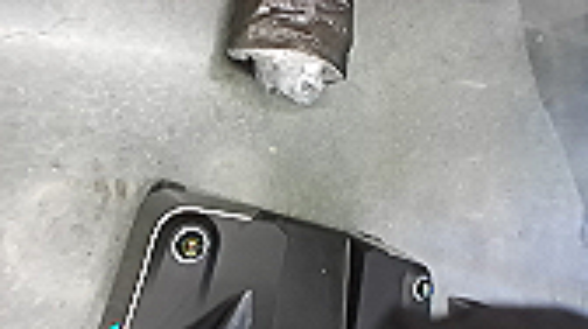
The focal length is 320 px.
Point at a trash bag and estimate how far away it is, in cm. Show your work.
Position in the image: (292, 29)
Edge pixels: (225, 52), (348, 52)
Size in the image = 348 - 225 = 123 px
True size ≈ 28.6 cm
Distance = focal length × true size / size in the image = 320 × 28.6 / 123 = 74.4 cm
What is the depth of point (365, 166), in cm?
105.6
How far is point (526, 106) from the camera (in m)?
1.538
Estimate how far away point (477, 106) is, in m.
1.348
